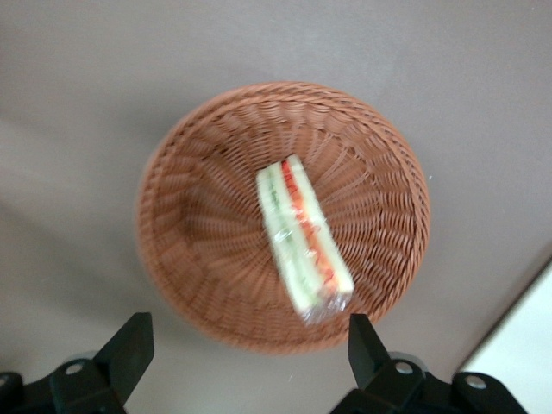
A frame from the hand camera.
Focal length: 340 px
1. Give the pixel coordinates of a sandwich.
(x=303, y=245)
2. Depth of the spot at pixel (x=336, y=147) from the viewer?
34.7 cm
